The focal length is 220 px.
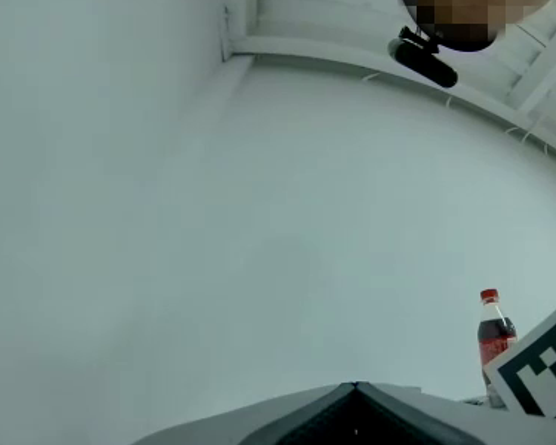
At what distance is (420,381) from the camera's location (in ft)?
1.405

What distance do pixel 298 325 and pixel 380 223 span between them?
0.438 metres

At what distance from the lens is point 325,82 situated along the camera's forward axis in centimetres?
123.1

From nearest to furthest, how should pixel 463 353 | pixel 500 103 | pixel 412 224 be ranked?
pixel 463 353 < pixel 412 224 < pixel 500 103

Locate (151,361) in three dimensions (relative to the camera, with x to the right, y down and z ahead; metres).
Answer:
(-0.366, 0.347, 0.529)

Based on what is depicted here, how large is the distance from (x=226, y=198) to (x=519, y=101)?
1.934 meters

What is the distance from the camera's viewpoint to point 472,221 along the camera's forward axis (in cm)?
69.6

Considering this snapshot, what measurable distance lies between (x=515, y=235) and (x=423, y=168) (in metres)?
0.550

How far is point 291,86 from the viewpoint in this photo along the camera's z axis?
1.196 meters

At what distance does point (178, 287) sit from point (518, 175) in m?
1.775

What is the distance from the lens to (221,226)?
73.1cm

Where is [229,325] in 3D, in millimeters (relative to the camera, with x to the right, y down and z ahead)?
(-142, 267, 570)

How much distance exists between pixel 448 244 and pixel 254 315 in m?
0.711

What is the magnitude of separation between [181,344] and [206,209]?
1.369 ft

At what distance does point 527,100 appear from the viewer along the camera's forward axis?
2.808 ft

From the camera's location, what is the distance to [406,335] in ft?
1.659

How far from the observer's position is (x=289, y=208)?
75.8cm

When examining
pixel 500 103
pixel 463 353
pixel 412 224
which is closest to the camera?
pixel 463 353

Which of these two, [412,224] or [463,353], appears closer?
[463,353]

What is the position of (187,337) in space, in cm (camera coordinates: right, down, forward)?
(-25.8, 29.2, 55.8)

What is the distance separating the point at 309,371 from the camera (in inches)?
19.27

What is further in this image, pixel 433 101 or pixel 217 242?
pixel 433 101

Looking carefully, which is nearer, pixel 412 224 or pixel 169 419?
pixel 169 419
